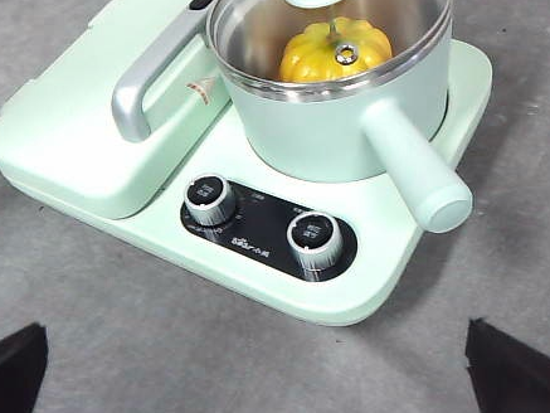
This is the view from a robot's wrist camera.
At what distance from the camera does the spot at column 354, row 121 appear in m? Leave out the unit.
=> 0.348
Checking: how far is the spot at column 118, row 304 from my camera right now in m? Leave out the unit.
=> 0.441
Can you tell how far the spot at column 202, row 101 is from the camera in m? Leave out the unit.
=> 0.442
